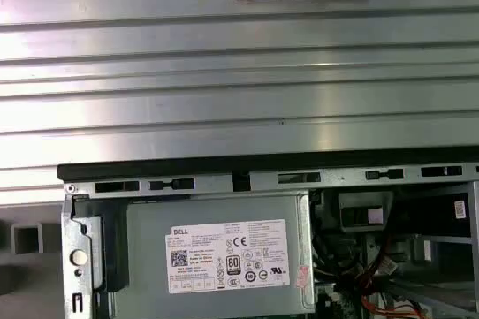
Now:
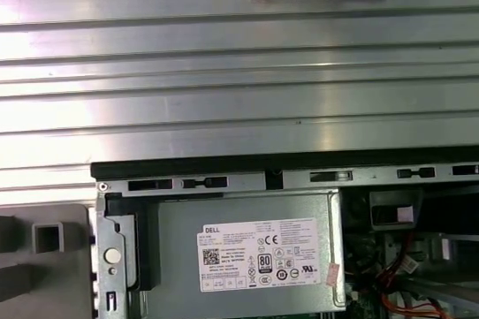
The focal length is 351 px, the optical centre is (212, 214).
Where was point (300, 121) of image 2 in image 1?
[282, 122]
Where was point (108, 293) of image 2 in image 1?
[74, 295]
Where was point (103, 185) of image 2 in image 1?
[71, 186]
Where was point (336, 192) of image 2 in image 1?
[305, 193]
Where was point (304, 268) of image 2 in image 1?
[273, 269]
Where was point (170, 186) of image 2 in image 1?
[136, 188]
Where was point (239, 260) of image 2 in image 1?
[207, 261]
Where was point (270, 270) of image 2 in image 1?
[239, 272]
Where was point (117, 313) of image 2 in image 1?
[84, 314]
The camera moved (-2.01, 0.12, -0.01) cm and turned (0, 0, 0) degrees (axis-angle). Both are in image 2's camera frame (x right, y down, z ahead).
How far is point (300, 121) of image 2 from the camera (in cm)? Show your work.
In image 1: (282, 122)
Lens distortion: small
With the camera's turn undone = (282, 122) rotated by (0, 0, 0) degrees = (282, 122)
Disparity in x = 282 - 300 = -18 px
Pixels from centre = 282 - 212 = 70 px
Depth = (focal length * move right - pixels from centre * move ahead) / disparity = (351 * (-2.01) - 70 * (-0.01)) / (-18) = (-705.51 - (-0.7)) / (-18) = -704.81 / (-18) = 39.2 cm
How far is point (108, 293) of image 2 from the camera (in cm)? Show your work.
In image 1: (74, 295)
Lens distortion: small
With the camera's turn undone = (74, 295) rotated by (0, 0, 0) degrees = (74, 295)
Disparity in x = 74 - 108 = -34 px
Pixels from centre = 74 - 212 = -138 px
Depth = (focal length * move right - pixels from centre * move ahead) / disparity = (351 * (-2.01) - (-138) * (-0.01)) / (-34) = (-705.51 - 1.38) / (-34) = -706.89 / (-34) = 20.8 cm
